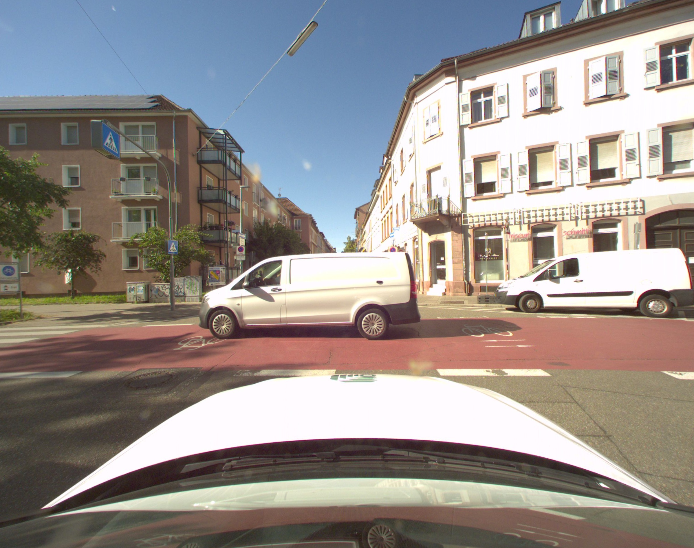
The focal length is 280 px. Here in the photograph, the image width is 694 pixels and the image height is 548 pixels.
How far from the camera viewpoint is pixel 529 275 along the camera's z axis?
9.02m

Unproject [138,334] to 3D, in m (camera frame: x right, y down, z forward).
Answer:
(-5.47, 1.55, 7.48)

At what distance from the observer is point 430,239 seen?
16.0 m

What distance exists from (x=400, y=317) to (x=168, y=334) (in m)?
5.83

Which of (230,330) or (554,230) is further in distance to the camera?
(554,230)

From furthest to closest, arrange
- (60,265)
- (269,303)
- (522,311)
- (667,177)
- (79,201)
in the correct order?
(79,201) → (60,265) → (667,177) → (522,311) → (269,303)

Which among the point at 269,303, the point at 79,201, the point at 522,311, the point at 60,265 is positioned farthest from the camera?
the point at 79,201

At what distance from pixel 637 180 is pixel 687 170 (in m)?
1.69

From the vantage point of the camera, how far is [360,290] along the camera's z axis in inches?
239

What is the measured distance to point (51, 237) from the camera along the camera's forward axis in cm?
1551

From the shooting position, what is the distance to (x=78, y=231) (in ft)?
61.4

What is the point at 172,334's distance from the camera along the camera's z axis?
7.08 m

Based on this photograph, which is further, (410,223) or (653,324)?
(410,223)

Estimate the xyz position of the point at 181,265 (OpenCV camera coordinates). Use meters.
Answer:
(-9.73, -0.50, 16.61)

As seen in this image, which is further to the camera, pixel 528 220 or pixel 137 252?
pixel 137 252

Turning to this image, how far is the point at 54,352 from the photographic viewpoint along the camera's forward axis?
5.59 meters

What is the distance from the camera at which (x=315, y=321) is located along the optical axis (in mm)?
6267

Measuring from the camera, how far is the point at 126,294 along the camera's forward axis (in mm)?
18469

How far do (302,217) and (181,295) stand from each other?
41.1 metres

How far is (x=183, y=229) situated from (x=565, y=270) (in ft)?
62.9

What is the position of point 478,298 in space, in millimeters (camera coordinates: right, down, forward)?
(5648, 1043, 12025)

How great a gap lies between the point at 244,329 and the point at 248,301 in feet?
2.08

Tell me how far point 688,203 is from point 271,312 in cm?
1687
